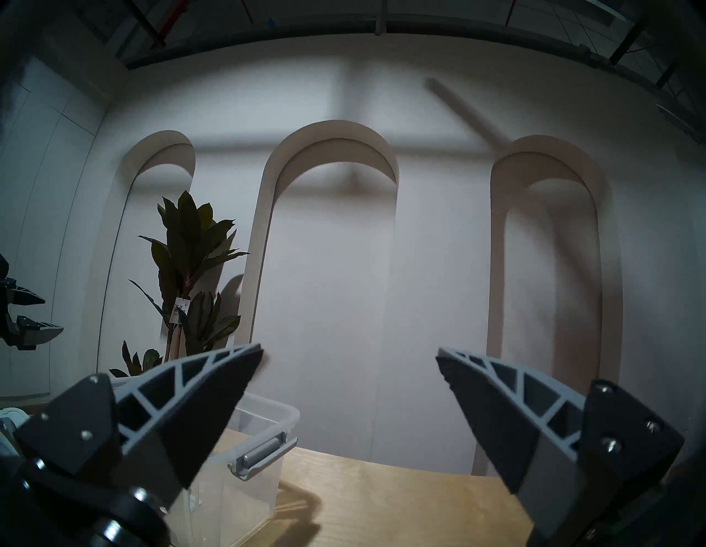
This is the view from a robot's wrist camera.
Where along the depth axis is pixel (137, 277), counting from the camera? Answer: 174.5 centimeters
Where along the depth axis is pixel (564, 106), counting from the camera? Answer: 142.4 centimeters
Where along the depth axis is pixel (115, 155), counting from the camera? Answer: 176.3 centimeters
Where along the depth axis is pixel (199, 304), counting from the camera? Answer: 130.1 centimeters
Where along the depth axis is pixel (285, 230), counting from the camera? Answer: 168.6 centimeters
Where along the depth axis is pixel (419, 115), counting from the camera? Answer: 151.3 centimeters
